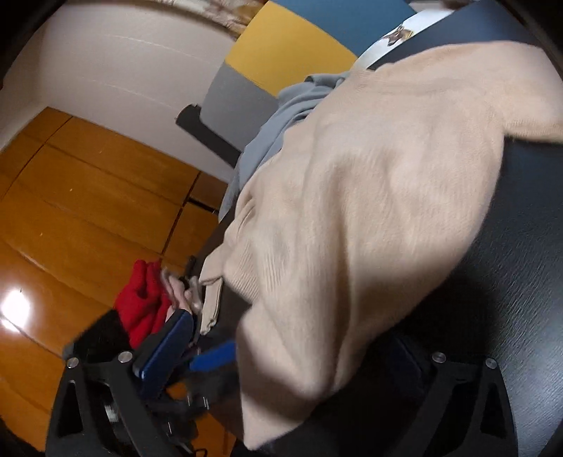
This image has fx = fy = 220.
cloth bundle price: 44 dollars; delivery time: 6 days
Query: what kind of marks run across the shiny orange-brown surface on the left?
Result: it has thin dark lines that split it into plank-like sections.
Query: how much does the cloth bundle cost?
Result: 44 dollars
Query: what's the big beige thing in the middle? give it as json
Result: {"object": "piece of beige fabric"}
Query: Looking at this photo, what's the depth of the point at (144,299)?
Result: 17.7 inches.
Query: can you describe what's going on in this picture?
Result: a beige piece of fabric is draped in folds over a dark surface, with parts of a black gripper showing along the bottom edge. behind it there's some grey cloth, something red and crumpled, and a shiny orange-brown wooden floor or panel on the left. the view is tilted, with a pale wall near the top left.
